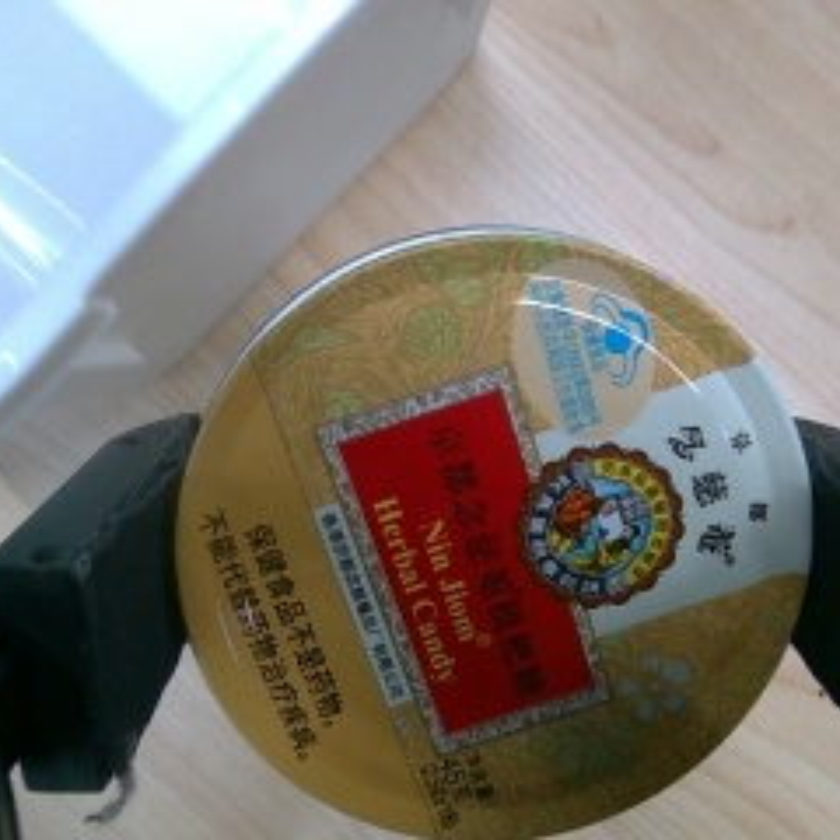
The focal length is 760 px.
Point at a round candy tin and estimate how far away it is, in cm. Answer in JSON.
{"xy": [495, 509], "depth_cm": 7.8}
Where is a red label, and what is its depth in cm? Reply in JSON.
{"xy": [439, 470], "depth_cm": 7.7}
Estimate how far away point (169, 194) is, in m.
0.11
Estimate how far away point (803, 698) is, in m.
0.25
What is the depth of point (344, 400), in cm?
7.6
